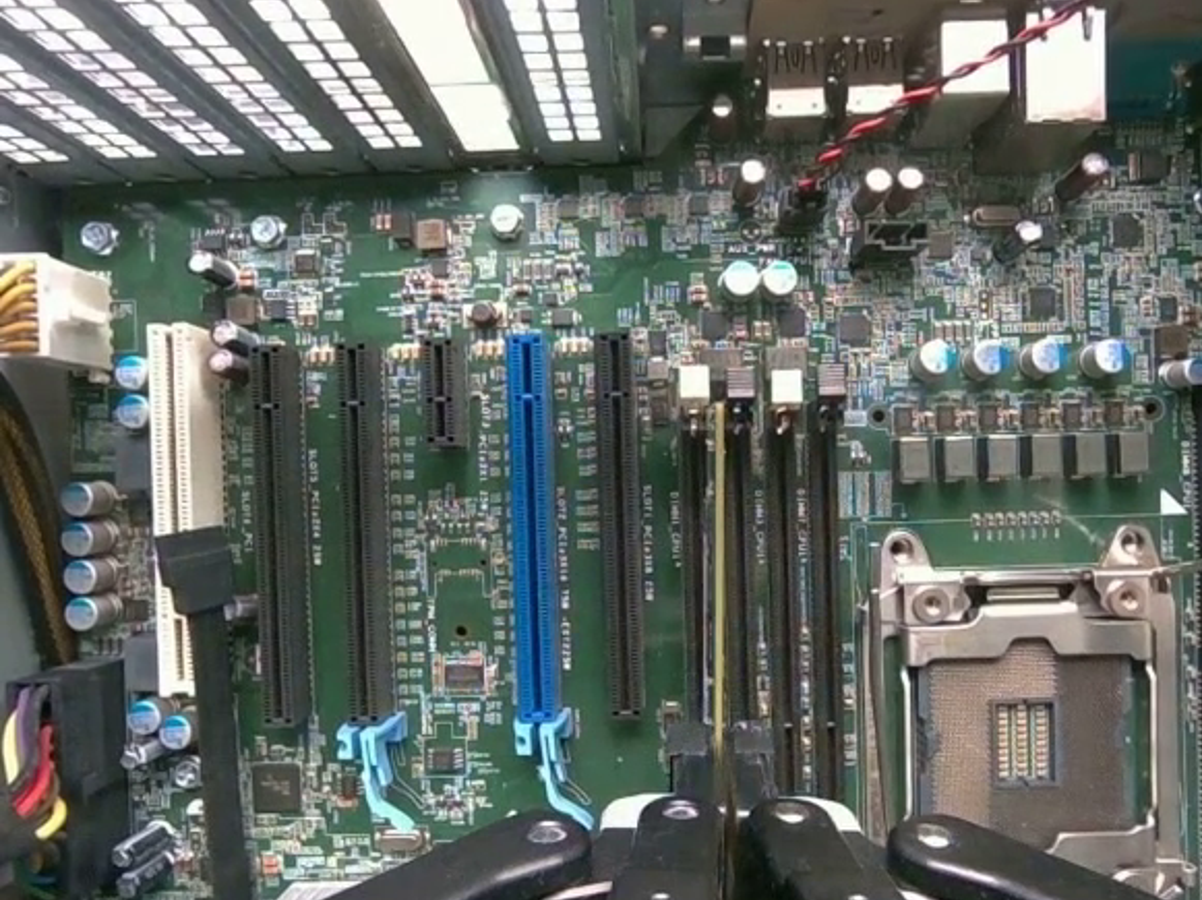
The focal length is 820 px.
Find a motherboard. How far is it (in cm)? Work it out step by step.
Location: (576, 462)
Edge pixels: (114, 568), (1196, 512)
Size in the image = sqrt((1196 - 114)^2 + (568 - 512)^2) = 1083 px
Real size ≈ 26.5 cm
Distance from the camera = focal length * real size / size in the image = 820 * 26.5 / 1083 = 20.1 cm
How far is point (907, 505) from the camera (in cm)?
19.7
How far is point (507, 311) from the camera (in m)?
0.20
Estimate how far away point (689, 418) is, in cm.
19.0
